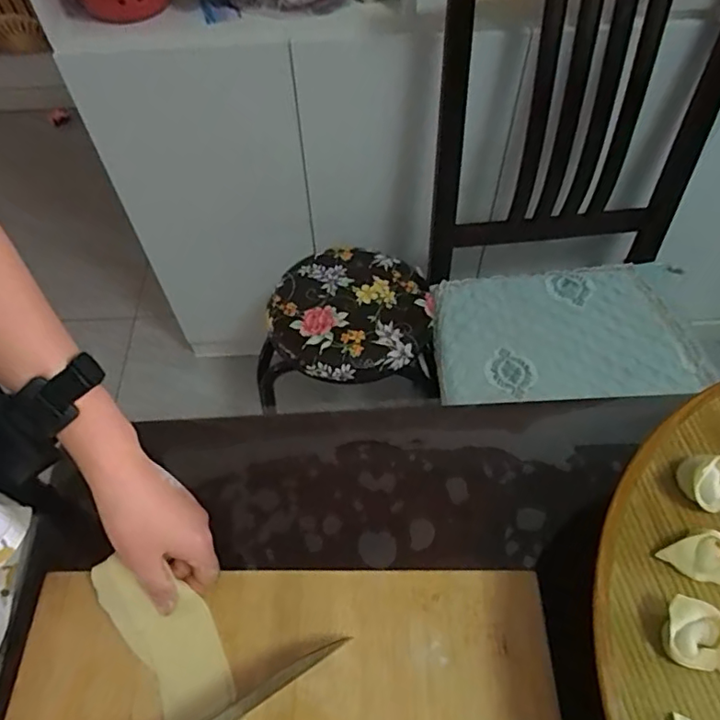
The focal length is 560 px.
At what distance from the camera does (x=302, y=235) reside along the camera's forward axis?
3.637 ft

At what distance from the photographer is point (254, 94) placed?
3.162ft

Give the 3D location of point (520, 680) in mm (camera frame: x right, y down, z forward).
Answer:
(119, 238, 405)

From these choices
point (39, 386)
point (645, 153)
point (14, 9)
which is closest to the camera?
point (39, 386)

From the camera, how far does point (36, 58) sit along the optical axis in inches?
84.77

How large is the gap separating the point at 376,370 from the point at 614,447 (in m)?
0.479

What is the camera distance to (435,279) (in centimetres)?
110.5

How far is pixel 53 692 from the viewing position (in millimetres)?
404

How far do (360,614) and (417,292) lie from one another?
0.684 m

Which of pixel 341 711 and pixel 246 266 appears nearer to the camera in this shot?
pixel 341 711

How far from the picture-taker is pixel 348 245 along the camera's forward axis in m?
1.109

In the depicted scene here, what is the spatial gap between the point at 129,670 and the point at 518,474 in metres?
0.369

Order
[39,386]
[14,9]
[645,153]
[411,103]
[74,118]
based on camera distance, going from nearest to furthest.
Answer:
1. [39,386]
2. [411,103]
3. [645,153]
4. [14,9]
5. [74,118]

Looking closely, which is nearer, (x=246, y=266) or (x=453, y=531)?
(x=453, y=531)

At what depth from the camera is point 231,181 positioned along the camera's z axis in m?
1.055

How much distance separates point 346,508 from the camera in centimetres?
50.8

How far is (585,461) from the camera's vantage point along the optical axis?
0.526 meters

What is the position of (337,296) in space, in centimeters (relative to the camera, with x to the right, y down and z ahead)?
(-4.2, -11.4, 103.1)

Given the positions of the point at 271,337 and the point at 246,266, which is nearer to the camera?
the point at 271,337

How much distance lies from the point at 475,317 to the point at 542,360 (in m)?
0.143

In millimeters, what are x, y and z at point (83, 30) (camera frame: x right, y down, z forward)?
(-433, -512, 907)

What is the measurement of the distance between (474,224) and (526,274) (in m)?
0.148

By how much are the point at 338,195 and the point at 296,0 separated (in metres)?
0.300
